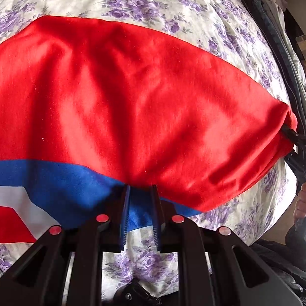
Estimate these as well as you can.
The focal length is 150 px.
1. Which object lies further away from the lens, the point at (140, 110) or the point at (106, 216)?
point at (140, 110)
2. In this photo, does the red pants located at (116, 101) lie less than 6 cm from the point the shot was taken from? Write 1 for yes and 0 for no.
0
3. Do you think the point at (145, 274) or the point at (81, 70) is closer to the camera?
point at (81, 70)
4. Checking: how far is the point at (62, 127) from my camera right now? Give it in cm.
9.6
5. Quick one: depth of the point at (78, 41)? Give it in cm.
9.8
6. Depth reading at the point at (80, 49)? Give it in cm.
10.0
